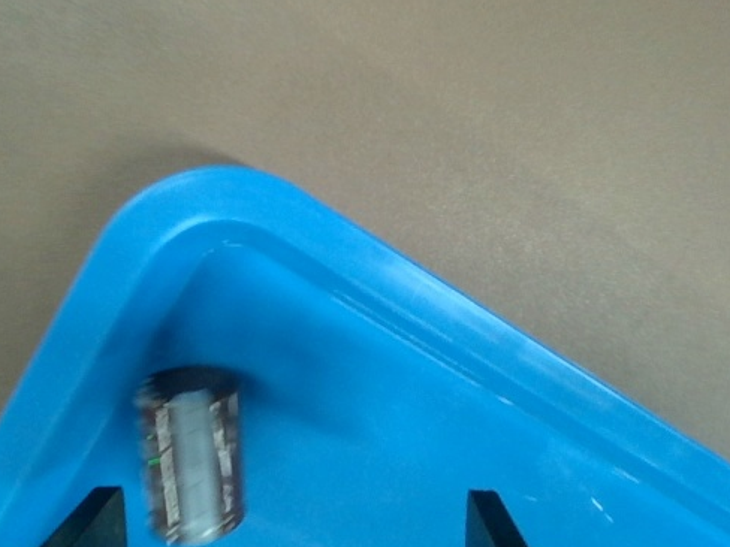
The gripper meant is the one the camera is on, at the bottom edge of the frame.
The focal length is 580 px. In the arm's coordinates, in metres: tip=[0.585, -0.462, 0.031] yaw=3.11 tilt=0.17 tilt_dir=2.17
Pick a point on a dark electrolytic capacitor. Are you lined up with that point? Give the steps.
Dark electrolytic capacitor: at (186, 404)
Spot straight below the gripper: (291, 465)
Error right in the image ≈ -0.027 m
Error up in the image ≈ 0.037 m
Image right, in the arm's axes = (cos(yaw), sin(yaw)) = (cos(3.11), sin(3.11)) = (-1.000, 0.032)
Image up, in the arm's axes = (-sin(yaw), cos(yaw)) = (-0.032, -1.000)
Move = error right * image right + error up * image up = -0.027 * (-1.000, 0.032) + 0.037 * (-0.032, -1.000) = (0.026, -0.038) m
Target = tip + move = (0.585, -0.462) + (0.026, -0.038) = (0.611, -0.500) m
Length of the move = sqrt(0.026^2 + (-0.038)^2) = 0.046 m
Lined up (within 0.02 m)? 0.046 >= 0.02, so no
